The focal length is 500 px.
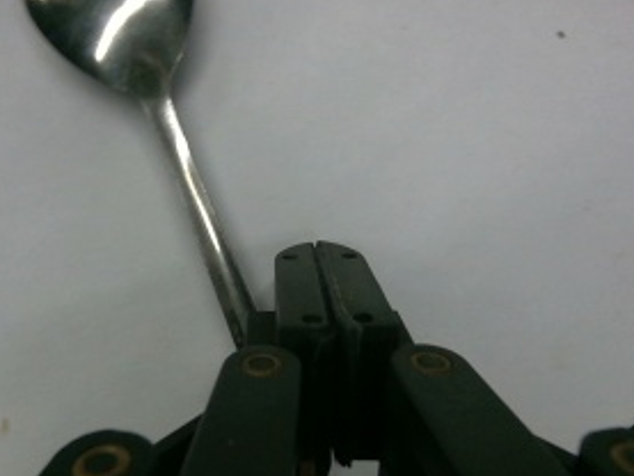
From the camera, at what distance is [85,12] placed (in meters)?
0.103

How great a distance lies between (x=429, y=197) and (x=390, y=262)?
0.056ft

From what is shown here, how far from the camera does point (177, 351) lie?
0.106 meters

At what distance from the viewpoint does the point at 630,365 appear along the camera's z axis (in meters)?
0.121

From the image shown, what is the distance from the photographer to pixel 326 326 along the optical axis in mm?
75

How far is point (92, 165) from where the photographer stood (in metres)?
0.105

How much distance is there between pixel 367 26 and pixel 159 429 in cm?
10.2

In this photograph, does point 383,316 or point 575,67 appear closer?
point 383,316

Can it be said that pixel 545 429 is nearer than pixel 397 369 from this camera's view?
No

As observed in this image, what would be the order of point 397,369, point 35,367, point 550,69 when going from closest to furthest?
point 397,369, point 35,367, point 550,69

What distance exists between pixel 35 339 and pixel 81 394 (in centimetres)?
1.5

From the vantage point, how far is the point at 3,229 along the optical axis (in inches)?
4.01

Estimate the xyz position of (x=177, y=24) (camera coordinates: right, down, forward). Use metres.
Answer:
(-0.031, -0.047, 0.107)

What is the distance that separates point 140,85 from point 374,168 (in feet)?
0.179

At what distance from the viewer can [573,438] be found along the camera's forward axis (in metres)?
0.118

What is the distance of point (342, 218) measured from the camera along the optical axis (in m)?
0.113

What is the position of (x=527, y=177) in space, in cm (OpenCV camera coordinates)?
(4.8, -1.4, 11.9)
